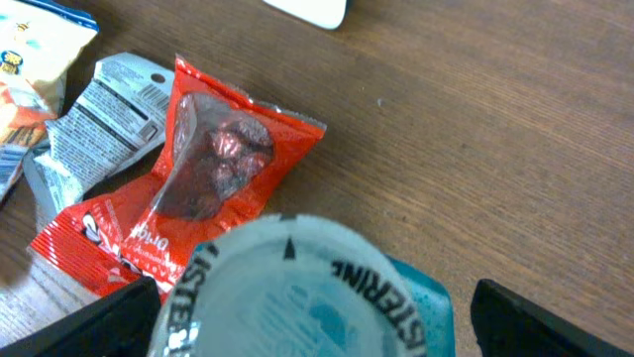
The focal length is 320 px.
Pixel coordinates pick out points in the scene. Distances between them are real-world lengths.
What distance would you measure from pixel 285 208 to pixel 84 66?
0.705 ft

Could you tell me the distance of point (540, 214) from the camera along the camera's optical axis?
0.208 m

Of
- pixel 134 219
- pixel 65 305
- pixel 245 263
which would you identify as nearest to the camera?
pixel 245 263

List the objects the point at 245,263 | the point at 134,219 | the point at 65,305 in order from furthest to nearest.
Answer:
1. the point at 65,305
2. the point at 134,219
3. the point at 245,263

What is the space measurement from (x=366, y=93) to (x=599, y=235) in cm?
17.9

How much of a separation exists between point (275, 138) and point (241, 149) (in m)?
0.021

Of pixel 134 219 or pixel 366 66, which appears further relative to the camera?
pixel 366 66

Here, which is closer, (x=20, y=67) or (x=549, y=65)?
(x=20, y=67)

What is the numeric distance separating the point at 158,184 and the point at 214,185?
4.7cm

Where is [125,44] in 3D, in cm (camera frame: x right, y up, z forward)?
(-16.3, 11.5, 27.4)

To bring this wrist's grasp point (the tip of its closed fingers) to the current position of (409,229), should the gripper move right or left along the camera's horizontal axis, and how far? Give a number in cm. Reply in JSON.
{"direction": "right", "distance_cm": 6.3}

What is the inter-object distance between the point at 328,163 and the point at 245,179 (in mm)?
63

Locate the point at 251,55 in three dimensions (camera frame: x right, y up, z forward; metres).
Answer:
(-0.051, 0.100, 0.262)

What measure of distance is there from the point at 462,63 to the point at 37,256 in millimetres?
340

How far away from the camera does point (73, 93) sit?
0.263 metres

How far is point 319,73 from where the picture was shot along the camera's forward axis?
25.2 cm

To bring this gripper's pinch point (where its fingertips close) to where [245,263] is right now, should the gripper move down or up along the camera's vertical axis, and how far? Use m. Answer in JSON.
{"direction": "up", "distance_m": 0.019}

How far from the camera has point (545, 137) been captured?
22.4 cm

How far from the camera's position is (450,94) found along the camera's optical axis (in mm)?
239

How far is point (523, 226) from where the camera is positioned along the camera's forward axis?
0.206m

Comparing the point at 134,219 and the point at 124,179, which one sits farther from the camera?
the point at 124,179

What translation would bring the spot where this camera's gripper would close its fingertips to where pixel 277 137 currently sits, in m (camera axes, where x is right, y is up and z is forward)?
(-0.022, 0.059, 0.099)

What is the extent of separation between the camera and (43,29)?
21.4cm

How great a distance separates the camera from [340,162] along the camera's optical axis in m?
0.228

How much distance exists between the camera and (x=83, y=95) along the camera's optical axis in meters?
0.209

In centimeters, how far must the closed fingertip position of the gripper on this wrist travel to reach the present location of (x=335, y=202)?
12.7

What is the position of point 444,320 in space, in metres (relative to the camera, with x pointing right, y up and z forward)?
(0.030, -0.033, 0.073)
